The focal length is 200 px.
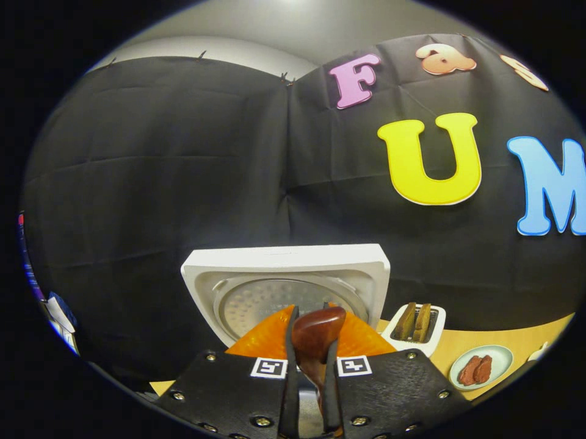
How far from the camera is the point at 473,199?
35.2 centimetres

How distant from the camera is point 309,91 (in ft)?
2.761

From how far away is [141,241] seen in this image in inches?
24.19

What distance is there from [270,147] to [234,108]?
0.305 m

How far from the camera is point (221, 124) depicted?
764mm

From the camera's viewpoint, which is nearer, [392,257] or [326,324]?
[326,324]

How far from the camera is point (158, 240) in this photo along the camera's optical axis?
65.2 centimetres

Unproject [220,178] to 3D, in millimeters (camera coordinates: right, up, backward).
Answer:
(-311, 198, -775)

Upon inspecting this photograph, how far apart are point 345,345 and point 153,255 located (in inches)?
32.52

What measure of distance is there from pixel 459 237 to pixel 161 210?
1021 millimetres

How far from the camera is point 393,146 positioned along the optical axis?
0.536 m

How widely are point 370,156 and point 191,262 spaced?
639 mm

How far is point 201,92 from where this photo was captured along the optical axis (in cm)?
68.7

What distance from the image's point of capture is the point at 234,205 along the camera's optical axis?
31.92 inches

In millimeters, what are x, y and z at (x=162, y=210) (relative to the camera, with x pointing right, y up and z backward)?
(-525, 43, -655)

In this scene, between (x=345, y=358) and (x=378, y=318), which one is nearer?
(x=345, y=358)

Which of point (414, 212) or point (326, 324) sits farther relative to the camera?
point (414, 212)
